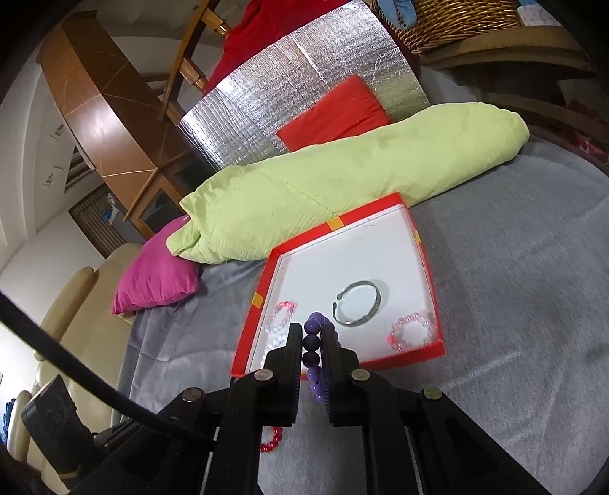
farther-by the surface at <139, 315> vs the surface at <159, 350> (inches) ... 3.9
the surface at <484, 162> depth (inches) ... 10.5
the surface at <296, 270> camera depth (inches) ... 16.0
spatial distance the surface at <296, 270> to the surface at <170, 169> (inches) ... 33.3
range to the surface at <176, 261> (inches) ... 23.3
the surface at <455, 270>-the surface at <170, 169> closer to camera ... surface at <455, 270>
